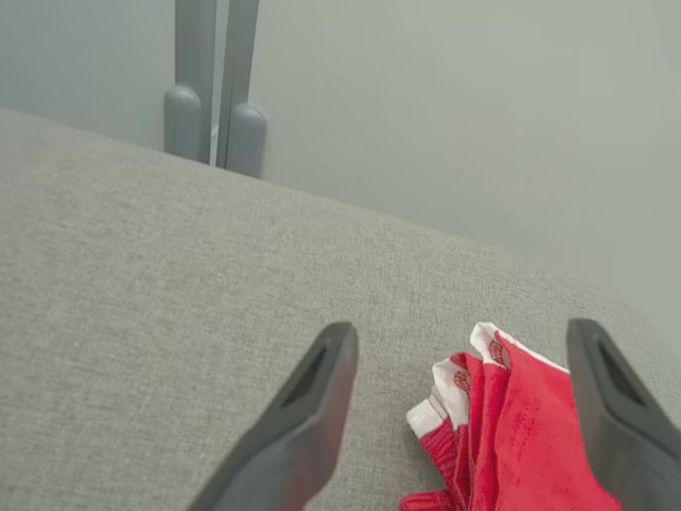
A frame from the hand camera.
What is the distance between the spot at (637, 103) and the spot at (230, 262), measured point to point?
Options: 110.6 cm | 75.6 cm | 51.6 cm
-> 51.6 cm
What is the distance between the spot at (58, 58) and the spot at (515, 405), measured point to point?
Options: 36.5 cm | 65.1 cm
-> 65.1 cm
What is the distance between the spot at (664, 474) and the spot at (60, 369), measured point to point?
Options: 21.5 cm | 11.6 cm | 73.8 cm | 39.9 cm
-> 21.5 cm
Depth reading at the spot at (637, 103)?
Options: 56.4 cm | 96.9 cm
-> 56.4 cm
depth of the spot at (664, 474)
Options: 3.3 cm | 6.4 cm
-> 6.4 cm
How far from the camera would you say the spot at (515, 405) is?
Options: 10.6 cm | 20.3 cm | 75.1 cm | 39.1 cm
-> 20.3 cm
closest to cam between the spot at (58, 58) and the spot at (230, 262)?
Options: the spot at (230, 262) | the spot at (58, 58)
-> the spot at (230, 262)
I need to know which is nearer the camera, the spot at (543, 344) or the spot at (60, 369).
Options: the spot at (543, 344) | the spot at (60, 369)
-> the spot at (60, 369)
